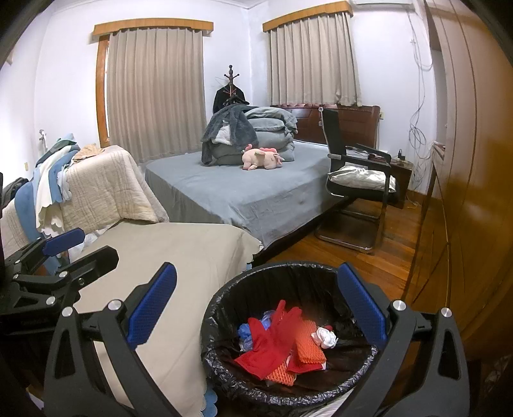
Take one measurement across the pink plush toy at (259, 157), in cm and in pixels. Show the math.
Physical size ≈ 29.1 cm
Edges: (242, 157), (281, 157)
Size in pixels = 281 − 242 = 39 px
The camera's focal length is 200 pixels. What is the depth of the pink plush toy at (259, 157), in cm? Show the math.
Depth = focal length × physical size / size in pixels = 200 × 29.1 / 39 = 149.2 cm
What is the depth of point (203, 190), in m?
1.078
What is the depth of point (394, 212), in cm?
165.3
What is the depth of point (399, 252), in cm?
114.1
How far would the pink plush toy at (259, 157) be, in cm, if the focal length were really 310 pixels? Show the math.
Depth = focal length × physical size / size in pixels = 310 × 29.1 / 39 = 231.3 cm
